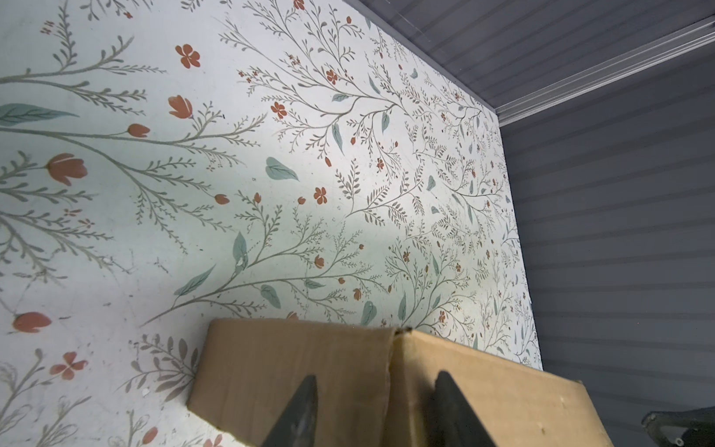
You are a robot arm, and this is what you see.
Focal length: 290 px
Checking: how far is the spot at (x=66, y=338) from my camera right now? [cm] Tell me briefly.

The spot at (x=66, y=338) has a depth from the camera of 16.0 cm.

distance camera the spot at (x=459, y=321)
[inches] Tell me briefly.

The camera sees the spot at (x=459, y=321) at a depth of 17.3 in.

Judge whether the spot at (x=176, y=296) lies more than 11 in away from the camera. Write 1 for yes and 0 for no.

0

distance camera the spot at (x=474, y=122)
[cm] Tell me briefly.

The spot at (x=474, y=122) has a depth from the camera of 61.8 cm.

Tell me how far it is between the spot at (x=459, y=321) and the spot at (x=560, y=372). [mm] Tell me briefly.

The Euclidean distance from the spot at (x=459, y=321) to the spot at (x=560, y=372) measures 483 mm.

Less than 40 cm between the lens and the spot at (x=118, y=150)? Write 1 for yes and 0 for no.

1

